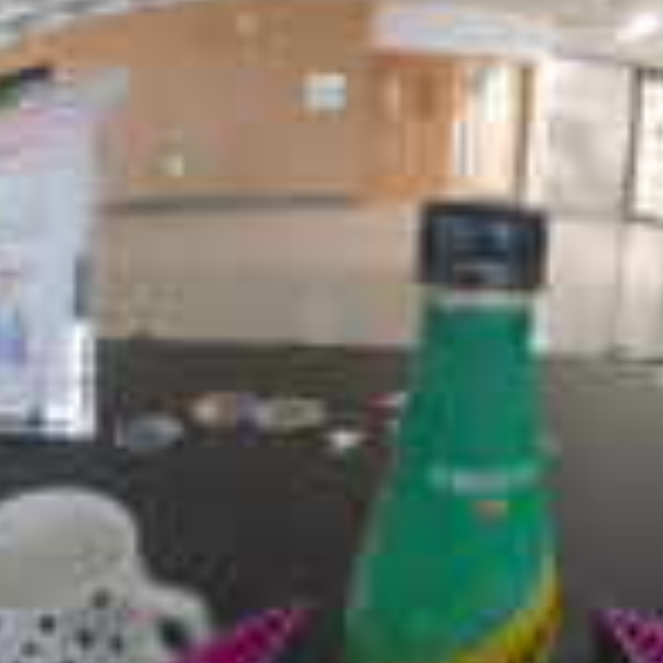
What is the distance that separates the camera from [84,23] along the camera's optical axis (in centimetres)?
704.8

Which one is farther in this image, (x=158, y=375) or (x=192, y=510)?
(x=158, y=375)

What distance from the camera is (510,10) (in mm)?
6803

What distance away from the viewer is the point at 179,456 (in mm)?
460

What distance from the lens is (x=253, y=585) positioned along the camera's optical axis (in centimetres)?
31.3

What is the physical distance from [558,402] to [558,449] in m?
0.107

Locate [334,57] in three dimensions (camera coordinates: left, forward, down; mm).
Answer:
(100, 6995, -3490)

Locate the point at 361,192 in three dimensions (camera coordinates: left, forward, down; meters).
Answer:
(-0.337, 7.346, -1.753)

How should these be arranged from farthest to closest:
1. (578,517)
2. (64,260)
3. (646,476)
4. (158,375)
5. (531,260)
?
1. (158,375)
2. (64,260)
3. (646,476)
4. (578,517)
5. (531,260)

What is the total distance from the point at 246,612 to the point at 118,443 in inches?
9.45

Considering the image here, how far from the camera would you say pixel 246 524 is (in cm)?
37.2

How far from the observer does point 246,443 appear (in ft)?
1.592

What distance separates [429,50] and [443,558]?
7.974 m

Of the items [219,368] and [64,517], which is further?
[219,368]

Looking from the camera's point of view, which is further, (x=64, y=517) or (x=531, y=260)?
(x=64, y=517)

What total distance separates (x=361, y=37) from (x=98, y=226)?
24.323ft

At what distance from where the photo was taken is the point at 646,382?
0.612m

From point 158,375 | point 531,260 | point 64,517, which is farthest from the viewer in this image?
point 158,375

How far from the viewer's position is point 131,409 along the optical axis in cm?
54.4

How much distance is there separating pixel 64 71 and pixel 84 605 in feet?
29.308

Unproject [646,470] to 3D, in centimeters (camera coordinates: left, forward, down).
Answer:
(-25.4, 42.6, 11.2)

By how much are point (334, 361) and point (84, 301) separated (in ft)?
0.961

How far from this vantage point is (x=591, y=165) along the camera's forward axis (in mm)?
7109
